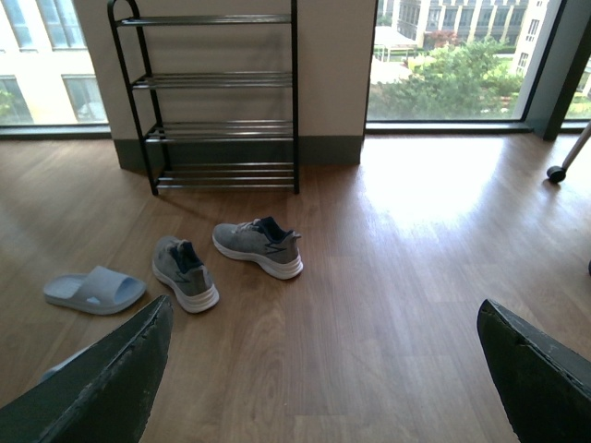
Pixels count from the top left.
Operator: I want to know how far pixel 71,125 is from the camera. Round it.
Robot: 169 centimetres
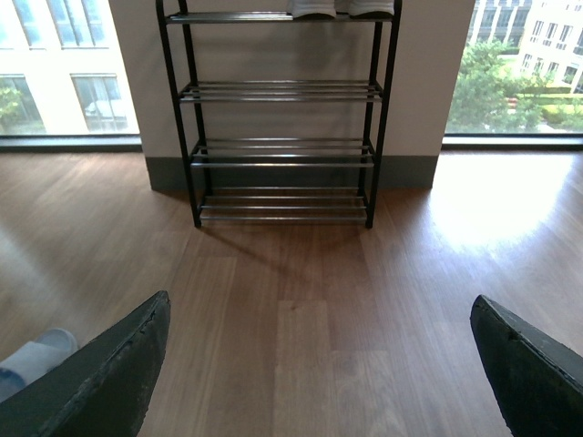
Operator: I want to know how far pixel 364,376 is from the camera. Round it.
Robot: 66 centimetres
